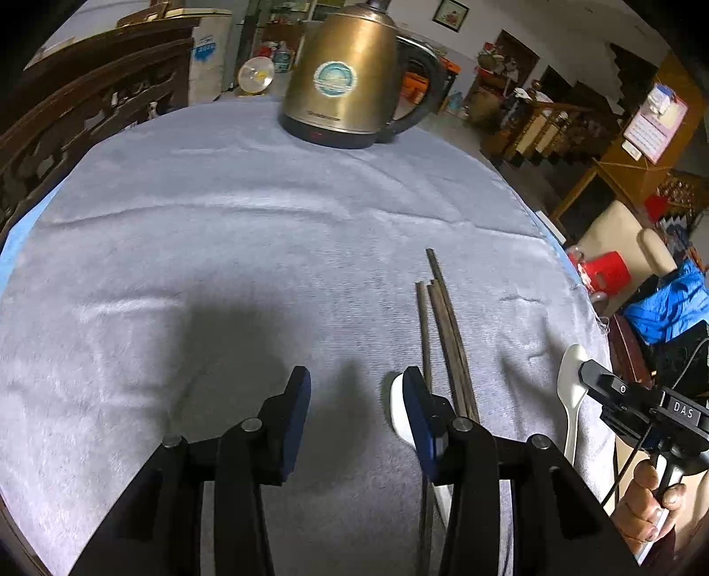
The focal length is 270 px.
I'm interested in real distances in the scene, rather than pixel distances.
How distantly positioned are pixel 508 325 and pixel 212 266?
0.26 m

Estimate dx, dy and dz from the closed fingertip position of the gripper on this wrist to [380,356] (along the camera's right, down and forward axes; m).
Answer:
(0.018, 0.000, 0.049)

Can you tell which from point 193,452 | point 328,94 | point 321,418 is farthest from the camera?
point 328,94

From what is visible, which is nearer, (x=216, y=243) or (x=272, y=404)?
(x=272, y=404)

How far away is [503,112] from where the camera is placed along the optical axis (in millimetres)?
2277

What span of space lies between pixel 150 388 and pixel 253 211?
6.44 inches

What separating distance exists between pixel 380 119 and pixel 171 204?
28.7 centimetres

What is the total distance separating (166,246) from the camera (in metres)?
0.17

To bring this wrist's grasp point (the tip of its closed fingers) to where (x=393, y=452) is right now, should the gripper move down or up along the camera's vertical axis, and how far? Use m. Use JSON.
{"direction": "down", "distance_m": 0.055}

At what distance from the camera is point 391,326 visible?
19.4 cm

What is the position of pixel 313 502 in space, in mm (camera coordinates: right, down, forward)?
(-23, 108, 119)

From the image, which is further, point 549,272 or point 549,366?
point 549,272

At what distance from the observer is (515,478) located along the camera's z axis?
2.57 inches

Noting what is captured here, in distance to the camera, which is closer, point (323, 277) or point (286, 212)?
point (323, 277)

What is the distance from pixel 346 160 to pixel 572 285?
39.3cm

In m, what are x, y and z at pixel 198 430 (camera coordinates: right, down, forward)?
(-0.086, 0.069, 0.121)

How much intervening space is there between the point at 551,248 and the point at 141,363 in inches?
21.60

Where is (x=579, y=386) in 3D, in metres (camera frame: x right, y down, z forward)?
(0.186, 0.068, 0.160)

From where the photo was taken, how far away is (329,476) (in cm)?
12.9

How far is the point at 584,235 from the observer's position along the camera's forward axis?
4.465ft

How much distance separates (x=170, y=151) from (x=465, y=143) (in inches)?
129.16

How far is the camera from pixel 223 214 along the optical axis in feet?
0.67

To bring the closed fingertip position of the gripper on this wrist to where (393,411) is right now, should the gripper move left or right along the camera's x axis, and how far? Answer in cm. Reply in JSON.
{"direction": "right", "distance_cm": 2.4}

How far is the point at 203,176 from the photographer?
0.22 metres

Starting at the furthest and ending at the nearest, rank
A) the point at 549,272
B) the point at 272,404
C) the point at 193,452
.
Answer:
the point at 549,272, the point at 272,404, the point at 193,452

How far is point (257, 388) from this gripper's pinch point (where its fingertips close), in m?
0.06

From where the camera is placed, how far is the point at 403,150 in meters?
0.38
